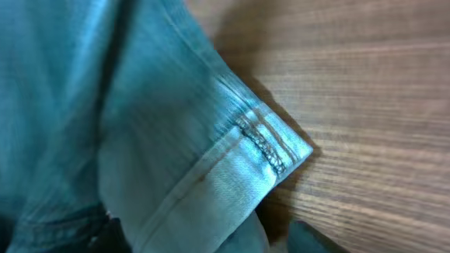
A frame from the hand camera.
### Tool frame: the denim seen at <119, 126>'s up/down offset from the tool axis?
up by 0.7 centimeters

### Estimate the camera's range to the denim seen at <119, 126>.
~17.2 centimeters

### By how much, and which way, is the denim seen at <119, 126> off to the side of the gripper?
left by 6.3 centimeters

